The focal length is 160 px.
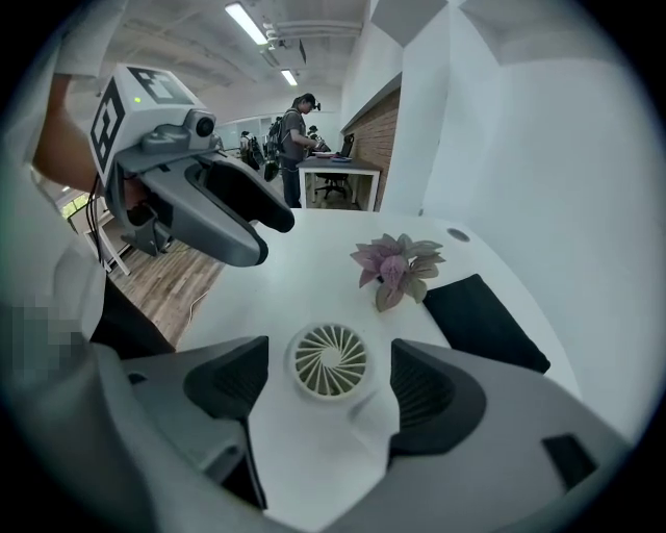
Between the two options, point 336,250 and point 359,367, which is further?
point 336,250

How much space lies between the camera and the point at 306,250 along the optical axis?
10.79 inches

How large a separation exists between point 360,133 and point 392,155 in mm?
2355

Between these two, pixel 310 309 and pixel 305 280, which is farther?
pixel 305 280

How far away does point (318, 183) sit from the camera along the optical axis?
3.837 meters

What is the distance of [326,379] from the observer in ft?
0.303

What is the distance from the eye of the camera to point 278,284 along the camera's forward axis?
0.209 m

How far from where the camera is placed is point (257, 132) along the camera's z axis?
4047 millimetres

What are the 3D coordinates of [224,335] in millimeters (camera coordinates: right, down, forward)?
(-120, 85, 143)

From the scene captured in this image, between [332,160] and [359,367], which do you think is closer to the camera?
[359,367]

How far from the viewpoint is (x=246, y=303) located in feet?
0.591

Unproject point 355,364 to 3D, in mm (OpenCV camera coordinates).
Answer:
(17, 76, 100)

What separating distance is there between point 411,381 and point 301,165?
6.037ft

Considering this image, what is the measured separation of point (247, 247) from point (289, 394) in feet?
0.423

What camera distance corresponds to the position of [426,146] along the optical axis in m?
0.414

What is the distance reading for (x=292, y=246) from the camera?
11.15 inches

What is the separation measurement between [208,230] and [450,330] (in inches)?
9.77

